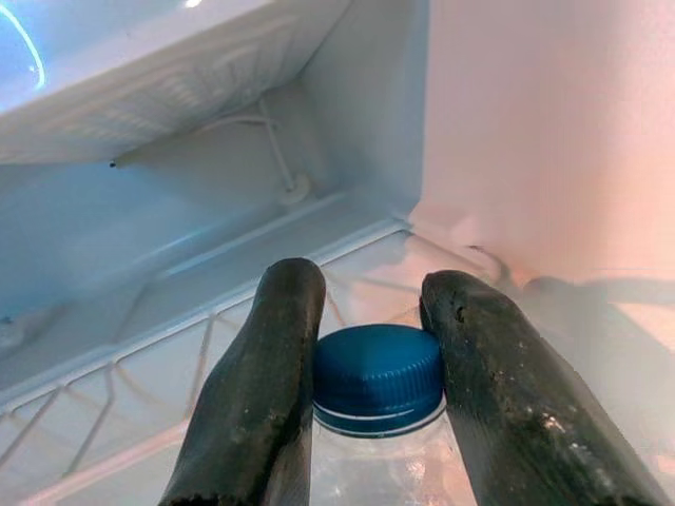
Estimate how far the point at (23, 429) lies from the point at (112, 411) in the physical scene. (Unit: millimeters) 49 mm.
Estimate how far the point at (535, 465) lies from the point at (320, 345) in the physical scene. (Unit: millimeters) 45 mm.
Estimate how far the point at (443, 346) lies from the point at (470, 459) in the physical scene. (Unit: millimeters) 21 mm.
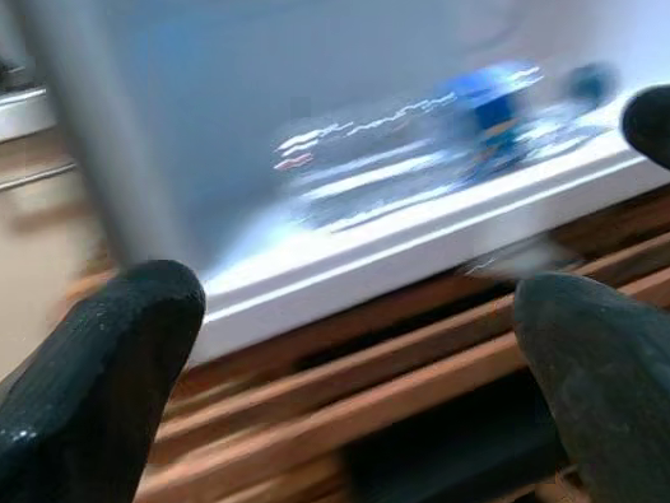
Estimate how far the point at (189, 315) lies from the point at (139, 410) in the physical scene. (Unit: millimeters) 21 mm.
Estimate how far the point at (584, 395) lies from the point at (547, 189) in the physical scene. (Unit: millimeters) 228 mm.
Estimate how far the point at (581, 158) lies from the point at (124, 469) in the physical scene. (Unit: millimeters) 298 mm.
